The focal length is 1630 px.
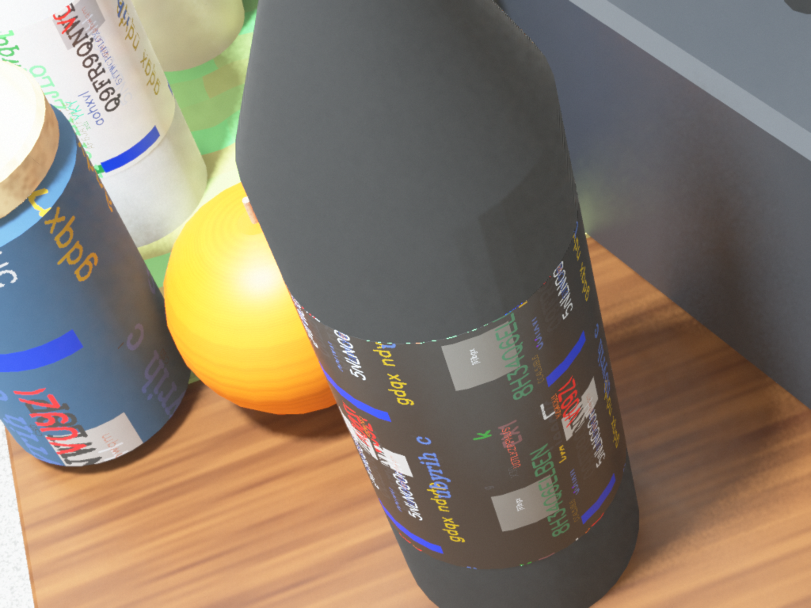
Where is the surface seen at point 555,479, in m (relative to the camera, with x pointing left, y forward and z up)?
(-0.040, 0.436, -0.047)

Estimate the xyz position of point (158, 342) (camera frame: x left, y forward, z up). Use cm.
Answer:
(8.3, 54.5, -1.3)

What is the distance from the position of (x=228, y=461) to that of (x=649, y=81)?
0.196 metres

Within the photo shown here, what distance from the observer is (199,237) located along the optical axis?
521 mm

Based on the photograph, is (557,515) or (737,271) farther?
(737,271)

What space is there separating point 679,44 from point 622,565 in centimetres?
22.4

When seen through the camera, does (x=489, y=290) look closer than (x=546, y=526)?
Yes

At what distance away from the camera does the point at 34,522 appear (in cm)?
55.7

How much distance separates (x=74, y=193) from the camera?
48.6 cm

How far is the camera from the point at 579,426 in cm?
42.9

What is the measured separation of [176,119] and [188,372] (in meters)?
0.101

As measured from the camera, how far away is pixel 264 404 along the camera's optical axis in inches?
20.74

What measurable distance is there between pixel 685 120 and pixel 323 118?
0.161 meters

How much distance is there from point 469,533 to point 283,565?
9.9cm

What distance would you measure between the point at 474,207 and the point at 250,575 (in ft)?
0.713

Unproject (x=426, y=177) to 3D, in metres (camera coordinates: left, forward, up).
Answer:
(-0.004, 0.344, 0.027)

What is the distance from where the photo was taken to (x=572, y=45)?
1.629ft

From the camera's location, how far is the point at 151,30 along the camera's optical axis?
66.0 cm

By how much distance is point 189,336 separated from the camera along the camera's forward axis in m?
0.519

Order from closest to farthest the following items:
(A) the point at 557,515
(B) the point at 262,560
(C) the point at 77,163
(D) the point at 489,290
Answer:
(D) the point at 489,290 < (A) the point at 557,515 < (C) the point at 77,163 < (B) the point at 262,560

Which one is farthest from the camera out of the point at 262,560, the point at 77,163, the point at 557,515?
the point at 262,560

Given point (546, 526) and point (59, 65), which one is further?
point (59, 65)

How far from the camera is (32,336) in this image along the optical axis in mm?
502
